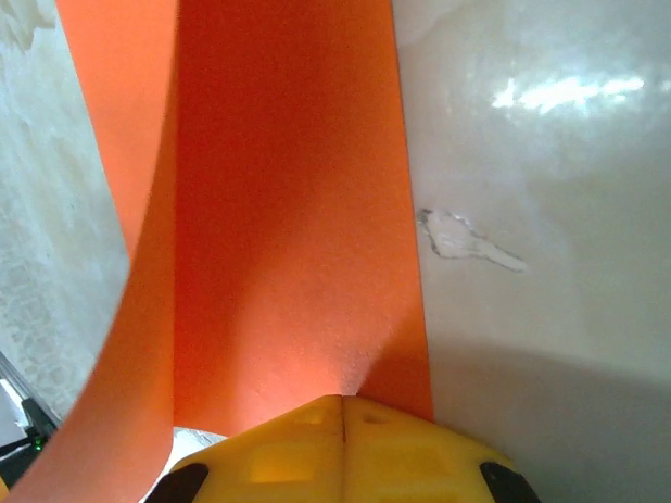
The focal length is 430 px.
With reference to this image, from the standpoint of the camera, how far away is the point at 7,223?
25.8 cm

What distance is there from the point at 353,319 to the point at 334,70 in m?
0.044

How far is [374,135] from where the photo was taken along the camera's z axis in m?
0.065

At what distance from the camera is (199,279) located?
0.112m

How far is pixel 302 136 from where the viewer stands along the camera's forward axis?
0.243 ft

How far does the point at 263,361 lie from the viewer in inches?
4.15

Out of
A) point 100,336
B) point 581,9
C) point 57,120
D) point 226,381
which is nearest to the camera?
point 581,9

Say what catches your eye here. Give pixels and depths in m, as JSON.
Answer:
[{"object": "paper", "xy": [296, 209], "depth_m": 0.081}]

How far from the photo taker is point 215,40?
0.081 m

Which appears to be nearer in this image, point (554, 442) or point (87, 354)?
point (554, 442)

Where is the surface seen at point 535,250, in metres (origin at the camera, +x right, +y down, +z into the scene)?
(0.026, 0.000, 0.055)

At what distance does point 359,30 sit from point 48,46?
0.125 metres

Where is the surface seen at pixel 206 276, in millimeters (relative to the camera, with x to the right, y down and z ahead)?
(-33, 6, 109)

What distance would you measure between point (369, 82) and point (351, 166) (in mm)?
13

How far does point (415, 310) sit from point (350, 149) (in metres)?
0.028

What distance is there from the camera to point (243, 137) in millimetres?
84

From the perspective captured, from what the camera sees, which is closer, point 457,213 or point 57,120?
point 457,213

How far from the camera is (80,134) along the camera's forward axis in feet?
0.462
